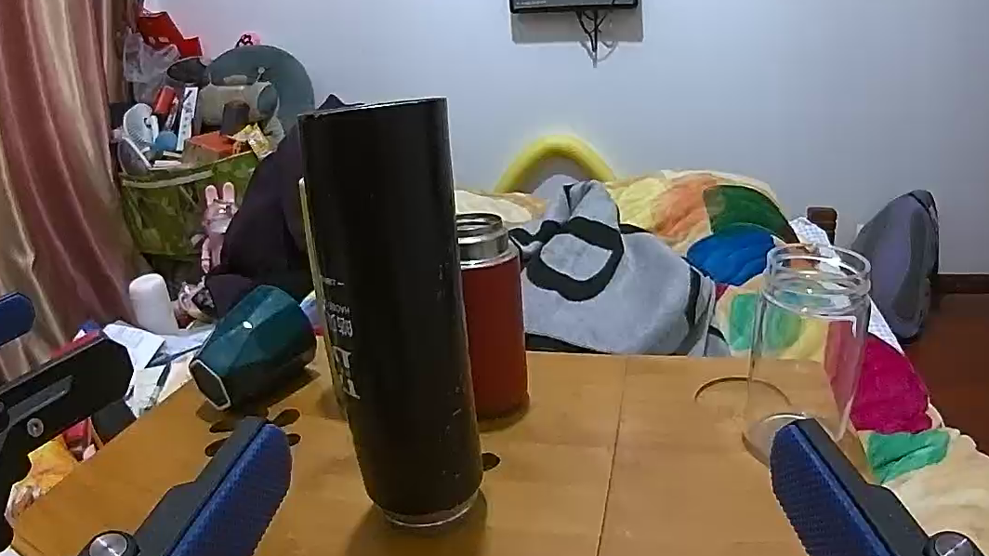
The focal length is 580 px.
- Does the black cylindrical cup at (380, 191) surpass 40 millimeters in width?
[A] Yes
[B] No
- [A] Yes
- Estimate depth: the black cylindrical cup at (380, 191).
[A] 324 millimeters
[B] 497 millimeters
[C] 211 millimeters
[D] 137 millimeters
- [C] 211 millimeters
